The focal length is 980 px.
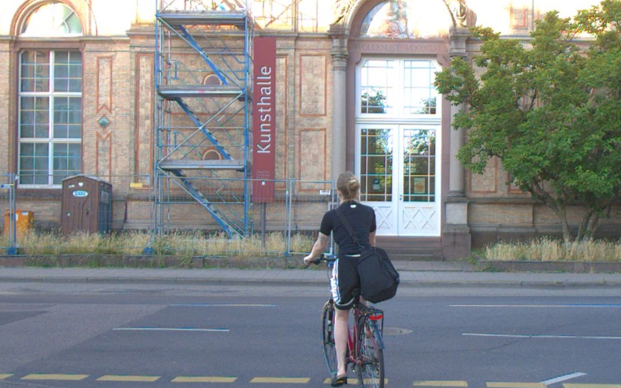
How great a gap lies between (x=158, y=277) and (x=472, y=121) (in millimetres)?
9152

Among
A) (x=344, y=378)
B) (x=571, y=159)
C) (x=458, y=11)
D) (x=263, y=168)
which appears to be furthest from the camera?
(x=458, y=11)

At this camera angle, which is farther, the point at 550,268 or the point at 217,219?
the point at 217,219

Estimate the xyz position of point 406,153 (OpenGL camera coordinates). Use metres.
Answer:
(2.96, 1.18, -29.87)

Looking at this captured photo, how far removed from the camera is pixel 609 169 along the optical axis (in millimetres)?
24246

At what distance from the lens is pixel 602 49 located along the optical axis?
29019 millimetres

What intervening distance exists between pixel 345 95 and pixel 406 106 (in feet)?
6.59

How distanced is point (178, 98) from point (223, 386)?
2114 cm

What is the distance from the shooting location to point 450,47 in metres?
29.1

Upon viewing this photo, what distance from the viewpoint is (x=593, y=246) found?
2511 cm

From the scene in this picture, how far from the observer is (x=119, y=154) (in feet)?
102

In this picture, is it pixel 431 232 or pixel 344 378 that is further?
pixel 431 232

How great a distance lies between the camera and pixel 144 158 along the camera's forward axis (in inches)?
1189

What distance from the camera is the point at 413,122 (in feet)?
97.8

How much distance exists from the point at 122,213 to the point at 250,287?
1032cm

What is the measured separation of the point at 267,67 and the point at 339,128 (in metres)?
3.61

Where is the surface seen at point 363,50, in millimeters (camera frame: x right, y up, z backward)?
(1633, 4156, -29697)

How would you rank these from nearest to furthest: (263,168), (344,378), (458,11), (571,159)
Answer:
1. (344,378)
2. (571,159)
3. (263,168)
4. (458,11)

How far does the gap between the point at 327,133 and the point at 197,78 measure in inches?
166

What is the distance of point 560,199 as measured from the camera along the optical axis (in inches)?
1017

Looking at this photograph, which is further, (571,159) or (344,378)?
(571,159)

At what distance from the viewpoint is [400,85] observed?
29.9 meters

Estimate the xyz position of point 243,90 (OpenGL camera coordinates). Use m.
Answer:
(-1.84, 2.75, -27.78)
